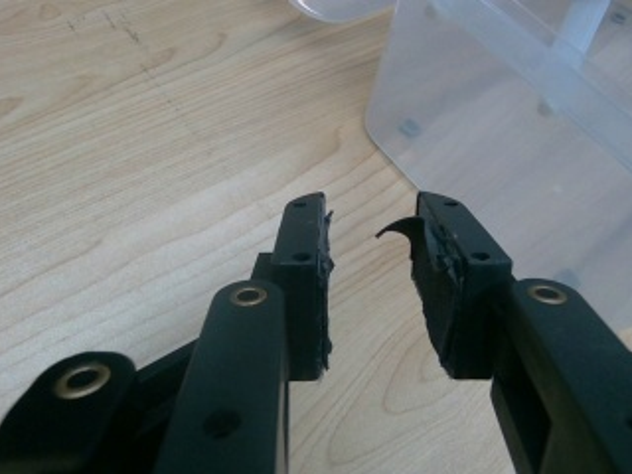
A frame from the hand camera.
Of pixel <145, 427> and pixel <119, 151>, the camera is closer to pixel <145, 427>.
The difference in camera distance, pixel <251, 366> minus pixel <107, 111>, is -0.166 metres.
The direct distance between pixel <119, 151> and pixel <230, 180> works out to 0.056 metres.
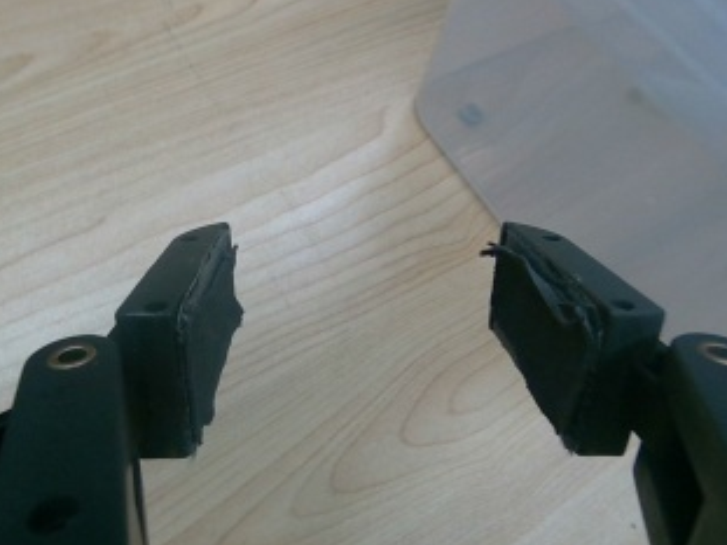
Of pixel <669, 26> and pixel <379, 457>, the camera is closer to pixel <669, 26>.
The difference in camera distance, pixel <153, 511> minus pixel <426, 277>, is -0.053 metres.
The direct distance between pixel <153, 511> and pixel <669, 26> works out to 0.201 metres.
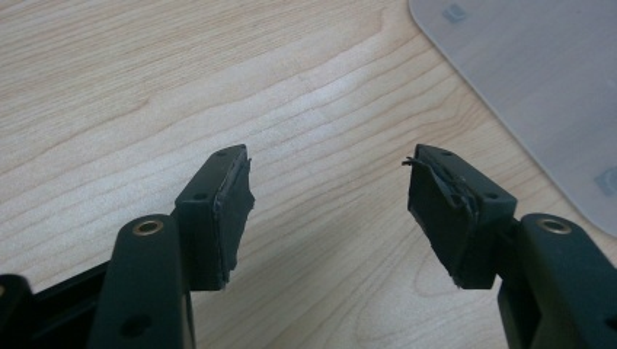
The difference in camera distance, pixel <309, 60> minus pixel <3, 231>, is 0.043 metres.
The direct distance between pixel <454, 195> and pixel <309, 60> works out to 0.107 metres.
